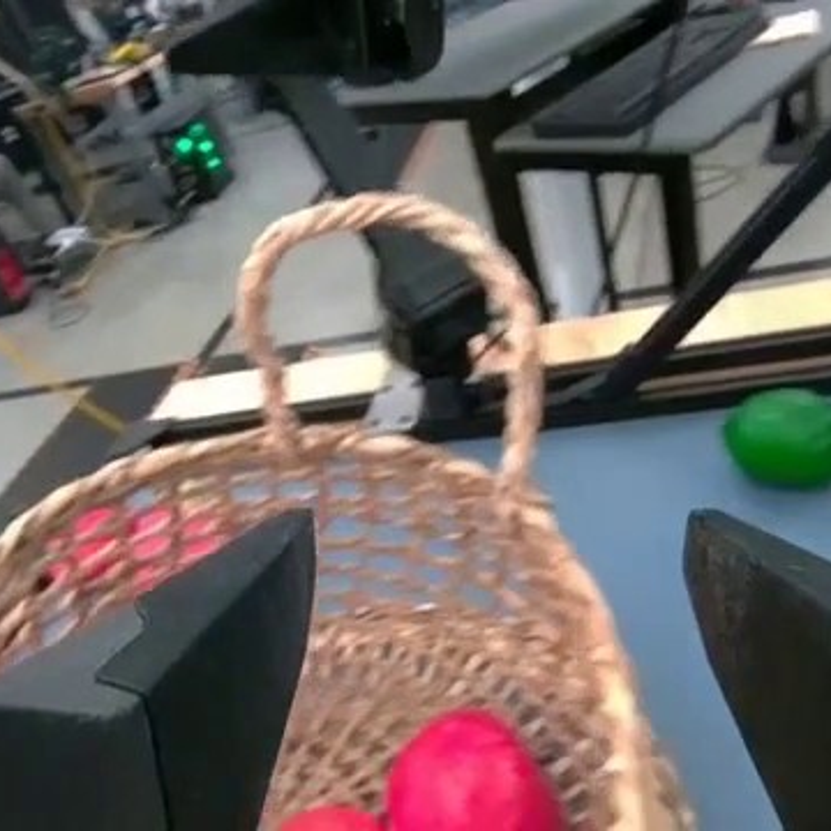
To get the basket @ (x=462, y=622) onto the red apple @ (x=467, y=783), is the required image direction down or up? Answer: down
In the direction the gripper is pointing, would moving 10 cm leave the fingertips short of the basket @ (x=462, y=622)? Yes or no? Answer: yes
